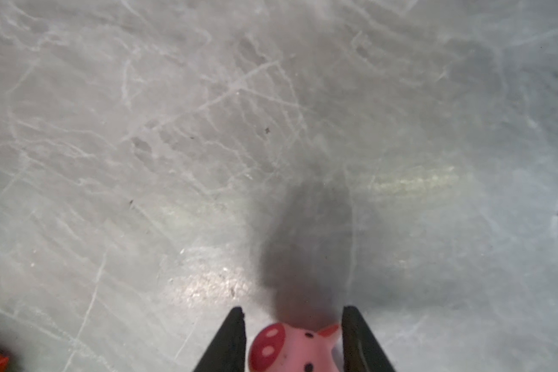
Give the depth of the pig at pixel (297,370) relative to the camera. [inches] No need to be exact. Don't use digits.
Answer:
three inches
